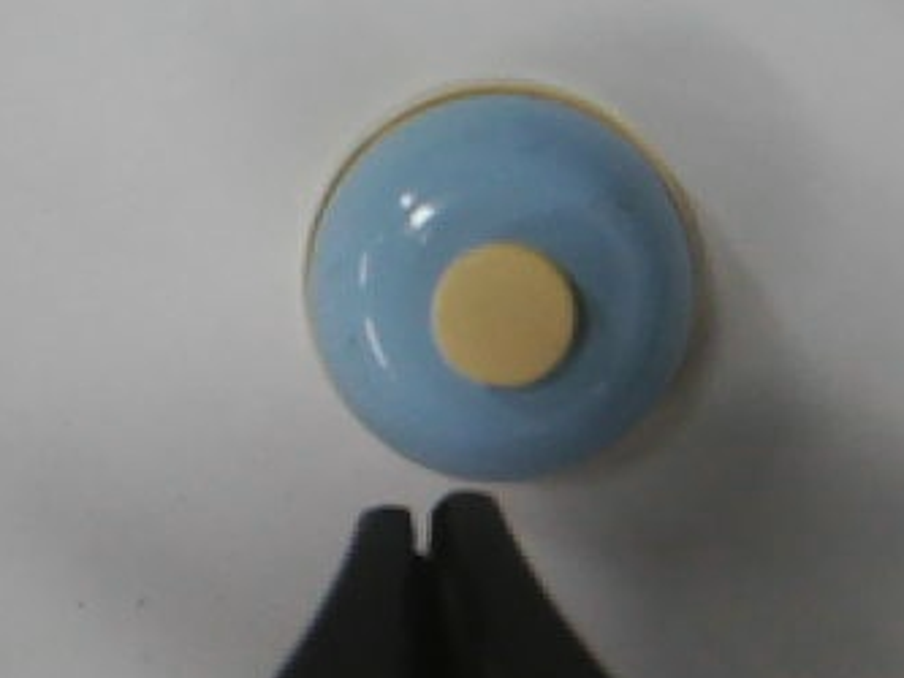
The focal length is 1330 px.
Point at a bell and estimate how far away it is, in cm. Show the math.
Pixel: (503, 286)
Opposite edges: (362, 421), (638, 145)
Span in pixels = sqrt((638 - 362)^2 + (421 - 145)^2) = 390 px
Physical span ≈ 5.9 cm
Depth = focal length * physical span / span in pixels = 1330 * 5.9 / 390 = 20.1 cm
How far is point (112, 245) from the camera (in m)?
0.229
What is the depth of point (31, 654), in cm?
23.5
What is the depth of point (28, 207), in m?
0.228
